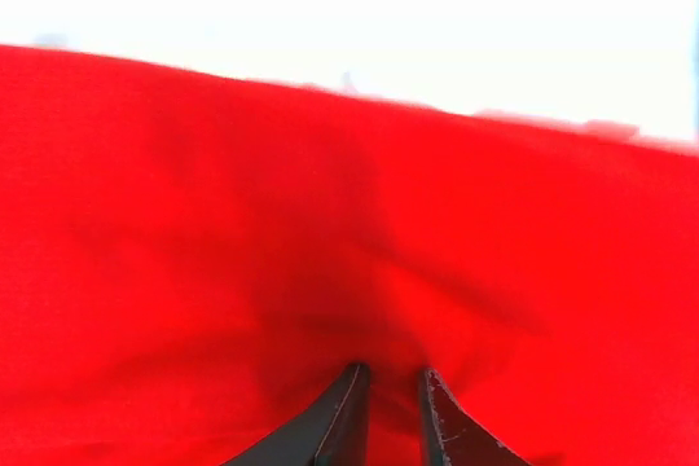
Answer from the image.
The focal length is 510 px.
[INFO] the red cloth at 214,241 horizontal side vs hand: left
